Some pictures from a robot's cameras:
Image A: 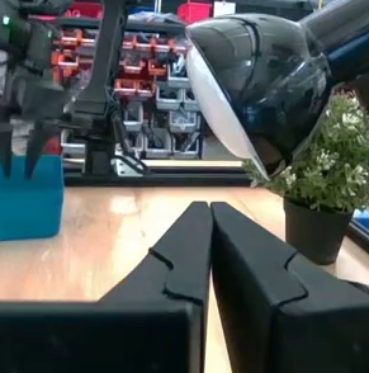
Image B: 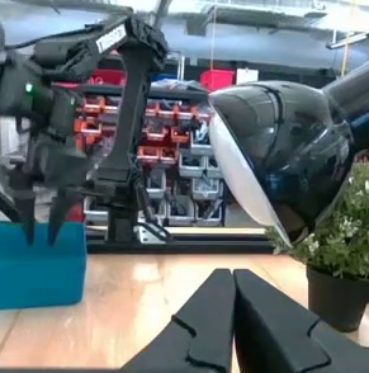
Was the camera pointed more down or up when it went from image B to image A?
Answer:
down
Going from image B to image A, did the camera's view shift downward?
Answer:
yes
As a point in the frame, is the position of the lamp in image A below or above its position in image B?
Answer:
above
